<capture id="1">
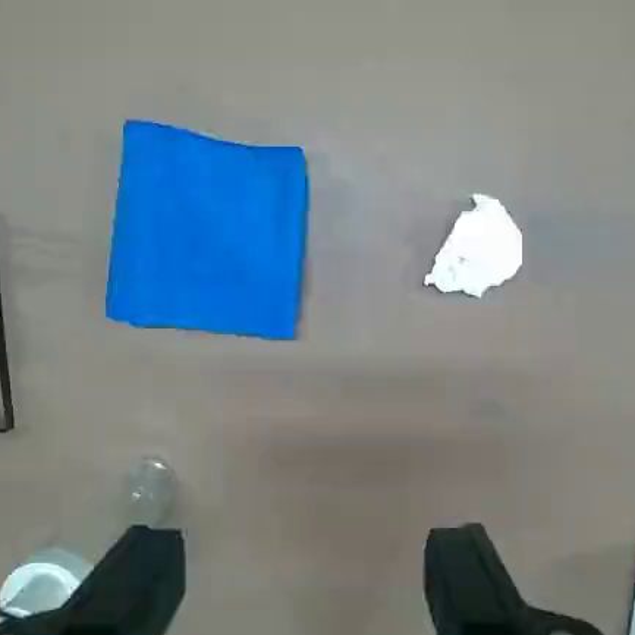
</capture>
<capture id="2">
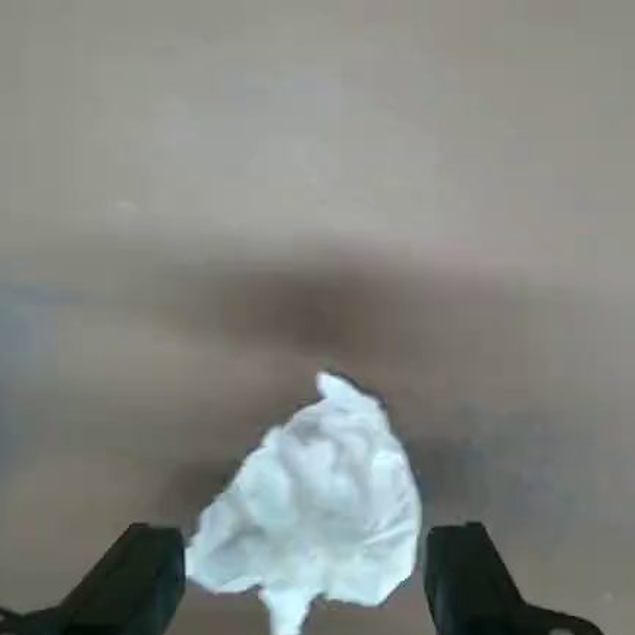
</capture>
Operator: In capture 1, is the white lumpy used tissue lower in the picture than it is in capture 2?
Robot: No
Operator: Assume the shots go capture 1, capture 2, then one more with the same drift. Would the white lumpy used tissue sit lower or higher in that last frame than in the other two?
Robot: Lower
